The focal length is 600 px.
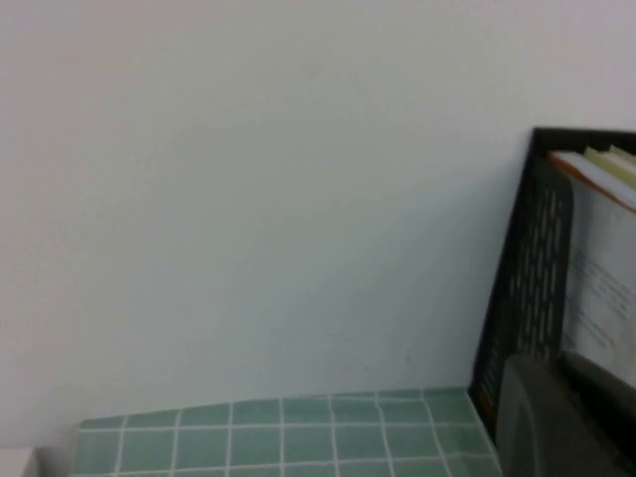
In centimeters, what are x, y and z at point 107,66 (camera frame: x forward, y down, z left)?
(44.2, -13.0, 15.4)

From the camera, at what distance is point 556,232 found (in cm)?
47.9

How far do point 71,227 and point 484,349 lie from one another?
1.329 ft

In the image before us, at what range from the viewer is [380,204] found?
53.4 centimetres

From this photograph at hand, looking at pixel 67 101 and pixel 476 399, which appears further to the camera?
pixel 476 399

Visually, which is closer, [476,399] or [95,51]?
[95,51]

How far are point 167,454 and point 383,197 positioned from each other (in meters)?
0.309

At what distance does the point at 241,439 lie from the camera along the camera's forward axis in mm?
582

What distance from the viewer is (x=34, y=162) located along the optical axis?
1.523 ft

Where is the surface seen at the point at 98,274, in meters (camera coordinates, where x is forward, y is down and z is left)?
(0.518, 0.026, 0.189)

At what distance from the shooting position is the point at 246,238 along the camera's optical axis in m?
0.527

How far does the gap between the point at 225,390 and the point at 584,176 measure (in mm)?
384

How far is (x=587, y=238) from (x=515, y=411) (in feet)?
1.204

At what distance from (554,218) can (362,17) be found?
21.6cm

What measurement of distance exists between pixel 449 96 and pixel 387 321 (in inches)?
8.81

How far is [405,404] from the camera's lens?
629 millimetres

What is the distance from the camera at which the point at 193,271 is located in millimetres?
533

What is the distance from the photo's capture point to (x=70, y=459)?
0.608 m

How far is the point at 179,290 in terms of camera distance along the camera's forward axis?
539 millimetres

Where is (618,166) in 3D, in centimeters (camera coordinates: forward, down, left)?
(44.4, -5.7, -21.7)

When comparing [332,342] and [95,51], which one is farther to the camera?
[332,342]
